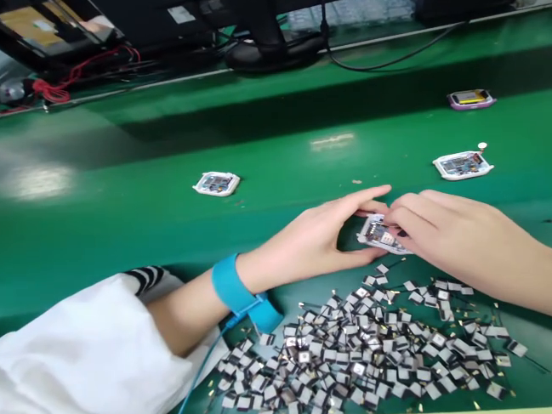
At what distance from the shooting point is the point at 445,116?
0.276m

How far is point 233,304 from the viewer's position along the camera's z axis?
0.708ft

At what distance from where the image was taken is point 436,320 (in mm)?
190

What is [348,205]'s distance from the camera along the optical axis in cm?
20.1

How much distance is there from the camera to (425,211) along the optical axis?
0.547ft

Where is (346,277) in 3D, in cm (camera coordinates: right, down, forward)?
(6.1, 7.8, 22.8)

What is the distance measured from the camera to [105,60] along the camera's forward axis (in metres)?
0.554

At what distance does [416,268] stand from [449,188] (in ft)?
0.356

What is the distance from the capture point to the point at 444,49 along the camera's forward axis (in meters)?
0.332

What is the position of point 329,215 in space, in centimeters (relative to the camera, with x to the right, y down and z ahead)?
(4.3, 0.8, 20.4)

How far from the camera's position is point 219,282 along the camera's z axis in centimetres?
21.6

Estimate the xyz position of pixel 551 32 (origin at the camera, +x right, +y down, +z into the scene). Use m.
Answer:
(0.482, -0.406, 0.326)

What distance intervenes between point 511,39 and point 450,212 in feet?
1.944

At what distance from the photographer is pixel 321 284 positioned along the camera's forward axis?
0.233m

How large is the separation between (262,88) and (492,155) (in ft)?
1.451

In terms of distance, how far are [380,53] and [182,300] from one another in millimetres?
536
